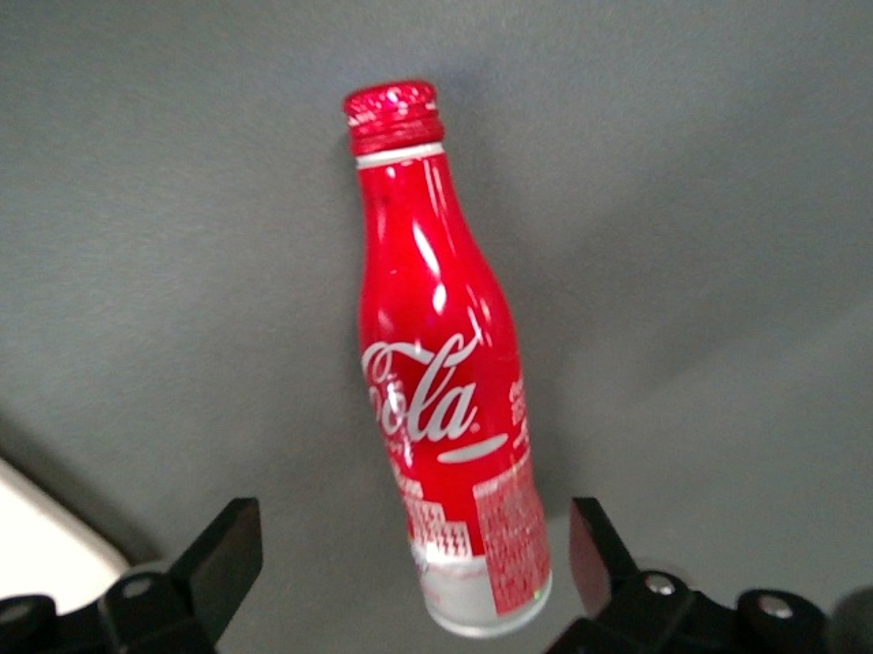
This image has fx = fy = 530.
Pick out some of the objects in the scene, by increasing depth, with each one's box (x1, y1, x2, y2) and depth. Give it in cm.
1. red coca-cola bottle: [344, 80, 551, 638]; 15.0 cm
2. white plastic object: [0, 459, 130, 614]; 20.6 cm

